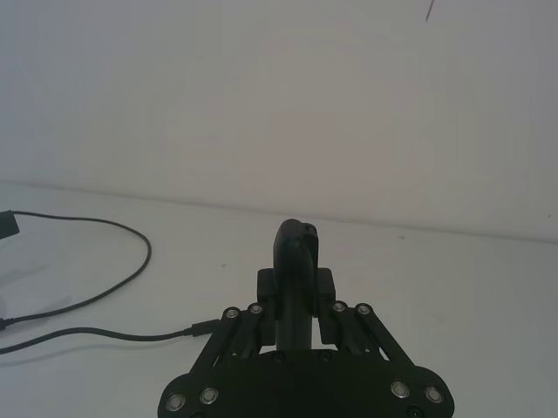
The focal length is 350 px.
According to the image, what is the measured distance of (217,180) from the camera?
2.115 ft

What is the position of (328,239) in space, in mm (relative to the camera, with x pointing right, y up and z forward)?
(79, -49, 554)

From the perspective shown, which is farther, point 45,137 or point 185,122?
point 45,137

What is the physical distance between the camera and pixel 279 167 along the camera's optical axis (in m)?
0.603

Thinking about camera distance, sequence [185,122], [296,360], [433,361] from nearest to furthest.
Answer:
[296,360]
[433,361]
[185,122]

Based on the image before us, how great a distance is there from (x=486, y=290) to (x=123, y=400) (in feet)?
1.427

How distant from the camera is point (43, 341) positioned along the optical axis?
1.179ft

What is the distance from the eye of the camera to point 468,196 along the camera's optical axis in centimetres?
55.5

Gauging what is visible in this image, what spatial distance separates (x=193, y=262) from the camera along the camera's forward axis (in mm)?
495

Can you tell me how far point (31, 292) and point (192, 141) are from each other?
33.4cm

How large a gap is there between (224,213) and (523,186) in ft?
1.627

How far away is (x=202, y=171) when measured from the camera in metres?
0.643

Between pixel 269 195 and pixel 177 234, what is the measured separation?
0.583ft

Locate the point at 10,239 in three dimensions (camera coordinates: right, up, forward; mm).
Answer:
(-435, -50, 550)

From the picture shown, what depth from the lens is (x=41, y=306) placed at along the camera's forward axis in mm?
406

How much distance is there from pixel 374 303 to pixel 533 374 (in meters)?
0.163

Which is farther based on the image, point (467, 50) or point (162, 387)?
point (467, 50)

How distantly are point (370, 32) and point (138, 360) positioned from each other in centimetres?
49.9

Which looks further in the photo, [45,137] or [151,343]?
[45,137]

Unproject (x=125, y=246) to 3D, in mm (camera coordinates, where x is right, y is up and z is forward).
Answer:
(-239, -59, 534)

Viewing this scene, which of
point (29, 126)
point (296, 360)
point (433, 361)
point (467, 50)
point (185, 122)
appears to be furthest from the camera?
point (29, 126)

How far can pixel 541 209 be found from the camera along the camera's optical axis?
1.781ft

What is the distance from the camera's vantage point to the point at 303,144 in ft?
1.885
